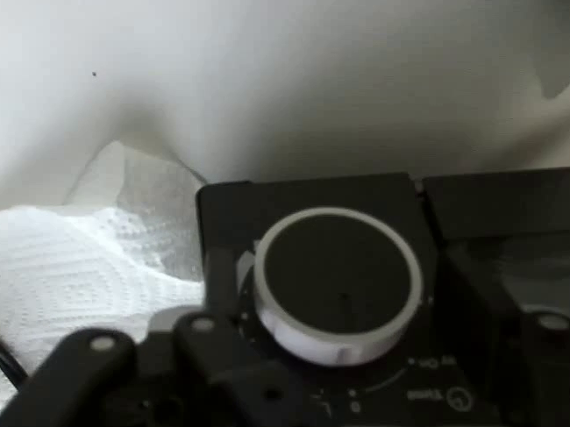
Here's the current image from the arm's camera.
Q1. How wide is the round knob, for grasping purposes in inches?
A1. The round knob is roughly 1.6 inches across.

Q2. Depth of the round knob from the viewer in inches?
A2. Seen from the camera, the round knob lies at a depth of 6.3 inches.

